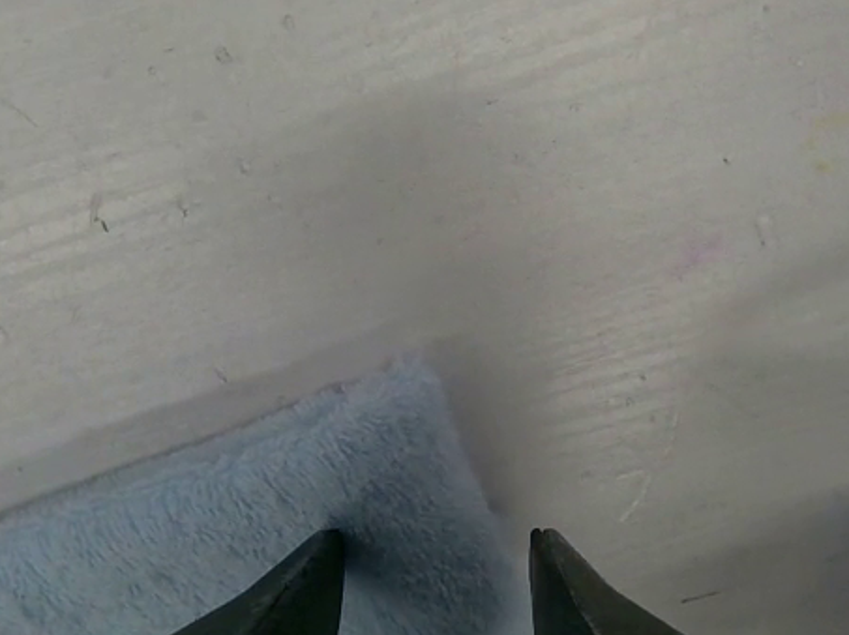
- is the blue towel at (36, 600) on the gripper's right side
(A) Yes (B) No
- B
